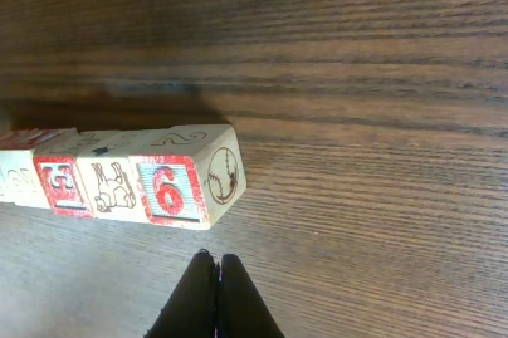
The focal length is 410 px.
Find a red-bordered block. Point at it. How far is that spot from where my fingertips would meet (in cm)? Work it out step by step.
Where the fingertips would meet: at (213, 274), depth ≈ 9.5 cm
Red-bordered block: at (57, 169), depth ≈ 17.6 cm
Ahead = object depth - fingertip depth = 17.6 - 9.5 = 8.1 cm
Right of the fingertips ≈ -6.8 cm
Down from the fingertips ≈ -1.6 cm
Distance = √(ahead² + right² + down²) = √(8.1² + (-6.8)² + (-1.6)²) = 10.7 cm
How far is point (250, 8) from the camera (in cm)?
13.9
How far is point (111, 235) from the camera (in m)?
0.23
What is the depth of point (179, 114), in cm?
17.1
